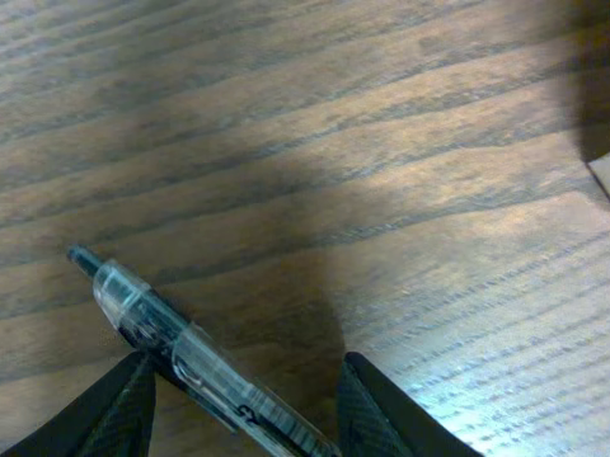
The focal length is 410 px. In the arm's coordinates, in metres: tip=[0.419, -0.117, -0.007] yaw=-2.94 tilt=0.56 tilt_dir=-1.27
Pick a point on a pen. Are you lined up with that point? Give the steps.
Pen: at (193, 366)
Spot straight below the gripper: (239, 374)
Offset right in the image ≈ -0.010 m
Offset up in the image ≈ 0.003 m
Image right, in the arm's axes = (cos(yaw), sin(yaw)) = (cos(-2.94), sin(-2.94)) = (-0.980, -0.200)
Image up, in the arm's axes = (-sin(yaw), cos(yaw)) = (0.200, -0.980)
Move = offset right × image right + offset up × image up = -0.010 × (-0.980, -0.200) + 0.003 × (0.200, -0.980) = (0.010, -0.001) m
Target = tip + move = (0.419, -0.117) + (0.010, -0.001) = (0.429, -0.118) m
Distance to move = √(0.010² + (-0.001)²) = 0.010 m
Lined up (within 0.02 m)? 0.010 < 0.02, so yes
